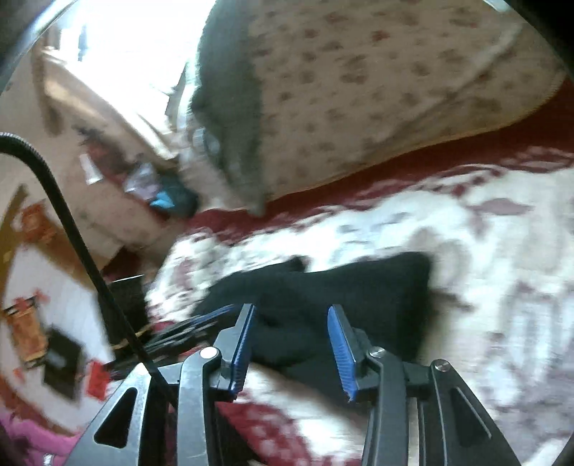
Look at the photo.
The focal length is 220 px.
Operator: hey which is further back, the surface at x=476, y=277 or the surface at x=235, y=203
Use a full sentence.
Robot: Between the surface at x=476, y=277 and the surface at x=235, y=203, the object deeper in the scene is the surface at x=235, y=203.
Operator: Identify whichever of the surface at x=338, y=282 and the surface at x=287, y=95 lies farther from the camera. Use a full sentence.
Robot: Given the surface at x=338, y=282 and the surface at x=287, y=95, the farther one from the lens is the surface at x=287, y=95.
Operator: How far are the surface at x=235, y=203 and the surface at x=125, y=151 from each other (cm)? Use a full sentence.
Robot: distance from the surface at x=235, y=203 to the surface at x=125, y=151 is roughly 96.4 cm
